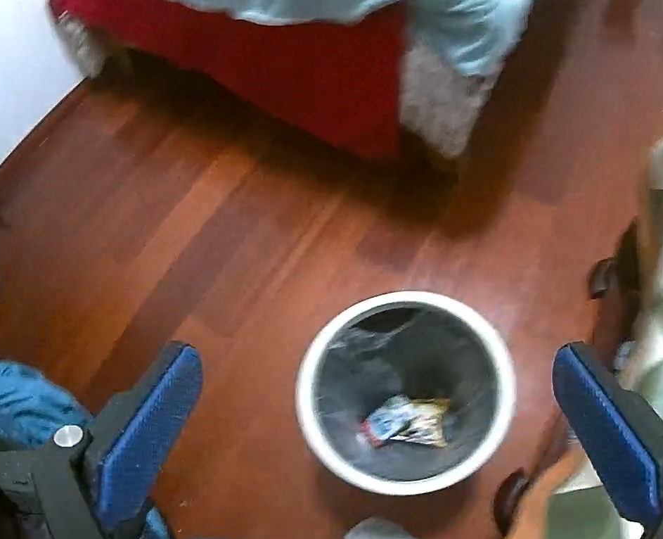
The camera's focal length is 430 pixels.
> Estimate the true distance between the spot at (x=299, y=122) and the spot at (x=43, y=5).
1.151m
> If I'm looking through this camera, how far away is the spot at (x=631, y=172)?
0.856m
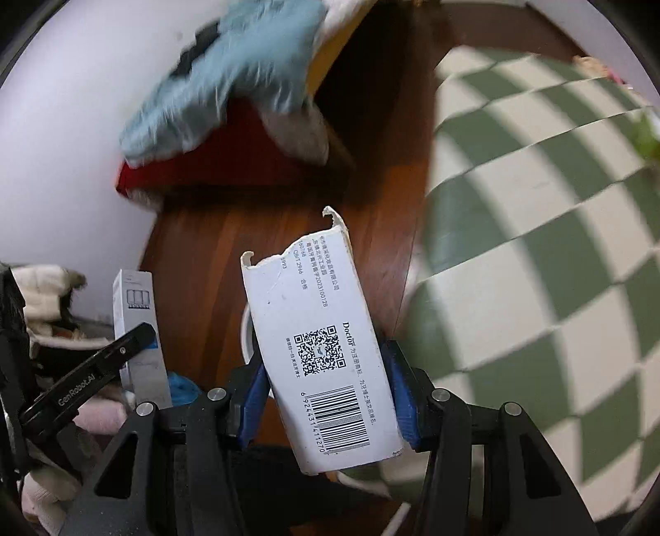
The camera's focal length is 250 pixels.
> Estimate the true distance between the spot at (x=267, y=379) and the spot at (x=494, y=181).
0.224m
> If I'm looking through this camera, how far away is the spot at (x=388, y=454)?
0.084m
